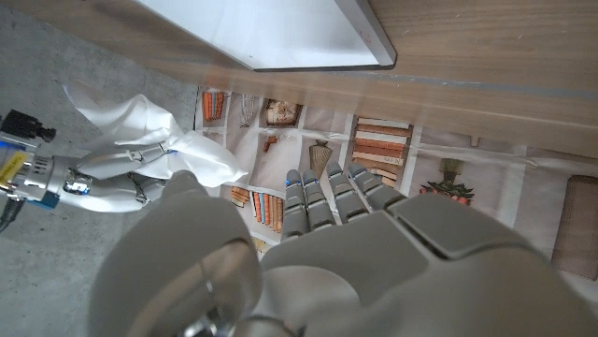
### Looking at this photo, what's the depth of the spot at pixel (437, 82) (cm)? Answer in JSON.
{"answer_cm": 26.9}

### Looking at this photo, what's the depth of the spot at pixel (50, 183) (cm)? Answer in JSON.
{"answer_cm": 28.2}

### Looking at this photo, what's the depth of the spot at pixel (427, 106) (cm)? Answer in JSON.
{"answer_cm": 35.8}

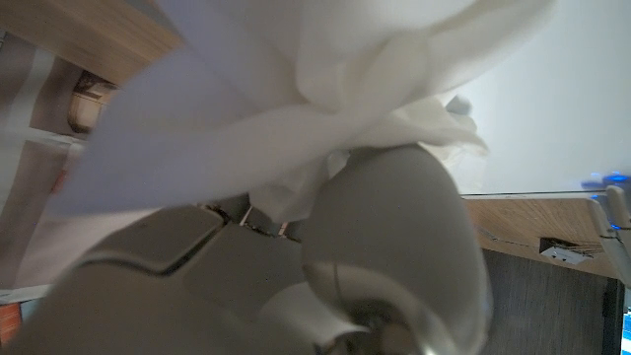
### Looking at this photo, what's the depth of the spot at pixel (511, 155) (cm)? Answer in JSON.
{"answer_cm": 16.1}

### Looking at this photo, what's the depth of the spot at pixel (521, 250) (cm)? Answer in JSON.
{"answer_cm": 52.1}

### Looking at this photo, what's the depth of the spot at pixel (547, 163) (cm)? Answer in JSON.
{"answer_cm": 15.6}

